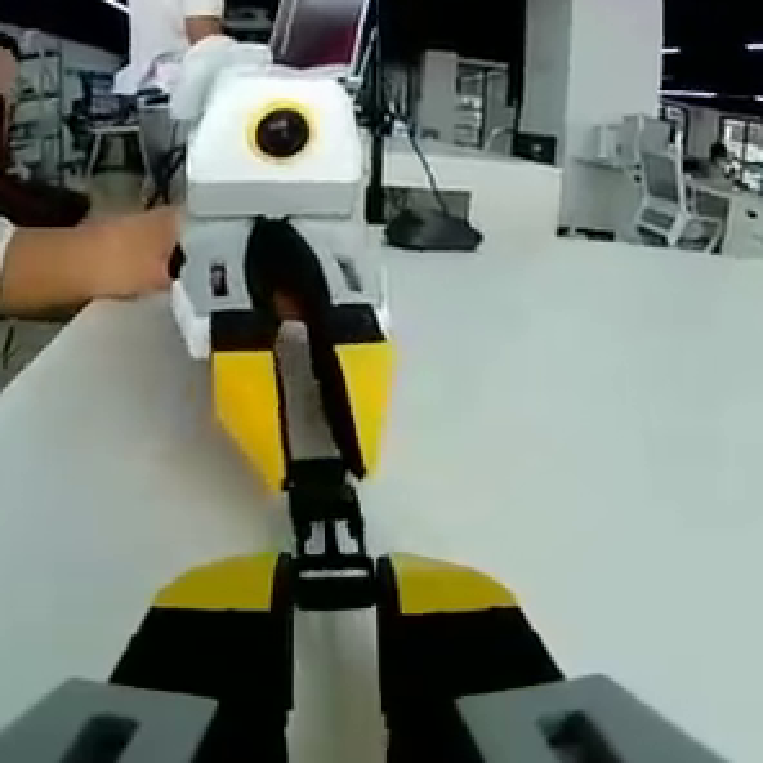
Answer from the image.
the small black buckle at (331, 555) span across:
2 cm
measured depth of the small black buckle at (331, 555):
13 cm
